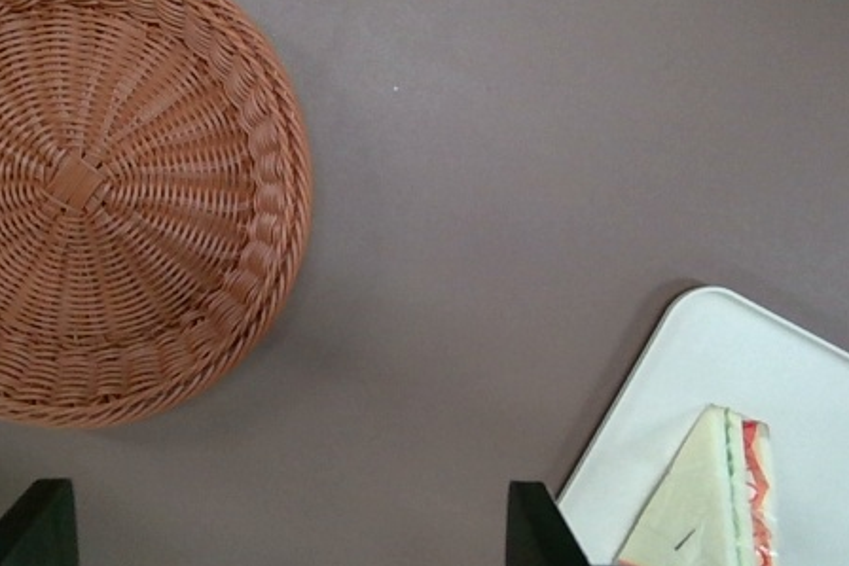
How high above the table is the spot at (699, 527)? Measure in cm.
2.5
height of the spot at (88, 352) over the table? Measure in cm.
1.7
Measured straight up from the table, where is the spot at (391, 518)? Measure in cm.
0.0
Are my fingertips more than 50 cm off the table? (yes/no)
No
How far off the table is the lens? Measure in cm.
49.0
